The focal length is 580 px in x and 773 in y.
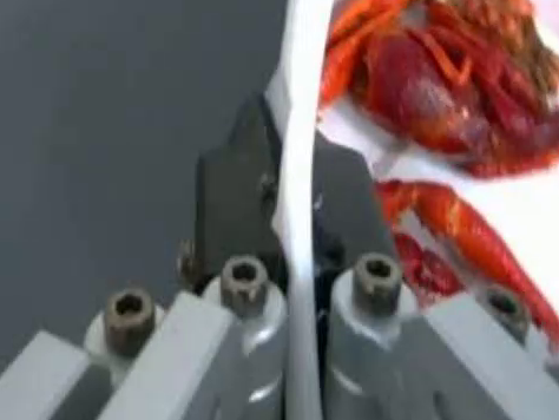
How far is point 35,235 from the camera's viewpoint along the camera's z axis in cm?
20.2

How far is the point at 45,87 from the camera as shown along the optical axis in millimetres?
216

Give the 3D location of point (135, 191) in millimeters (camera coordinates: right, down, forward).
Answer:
(-56, -5, 216)

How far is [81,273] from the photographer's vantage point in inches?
8.00

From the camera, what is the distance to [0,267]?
0.196m

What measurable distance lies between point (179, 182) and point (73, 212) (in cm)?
4.1

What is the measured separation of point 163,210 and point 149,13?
6.7 cm

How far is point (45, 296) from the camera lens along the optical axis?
0.198 meters

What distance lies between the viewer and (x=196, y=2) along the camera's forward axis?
0.244m

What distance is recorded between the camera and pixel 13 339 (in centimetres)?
19.1

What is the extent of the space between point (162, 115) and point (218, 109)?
2.4cm

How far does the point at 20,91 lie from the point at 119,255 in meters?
0.063

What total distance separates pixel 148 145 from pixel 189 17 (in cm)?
5.0

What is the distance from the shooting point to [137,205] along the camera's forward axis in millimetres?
215

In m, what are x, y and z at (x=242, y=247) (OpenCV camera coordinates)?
(-0.007, 0.005, 0.108)

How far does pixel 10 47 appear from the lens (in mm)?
216

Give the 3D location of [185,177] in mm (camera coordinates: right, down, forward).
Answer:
(-37, -10, 223)
